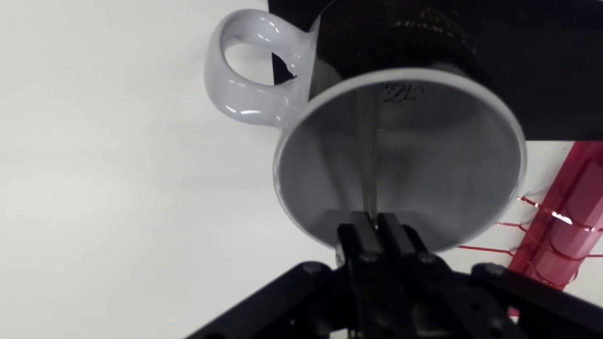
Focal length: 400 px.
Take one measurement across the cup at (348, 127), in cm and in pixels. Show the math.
True span ≈ 8.9 cm
Endpoints: (273, 178), (471, 45)
Apparent span = √((471 - 273)² + (178 - 45)²) = 239 px
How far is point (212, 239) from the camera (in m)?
0.325
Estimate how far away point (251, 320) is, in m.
0.097
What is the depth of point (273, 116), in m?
0.152
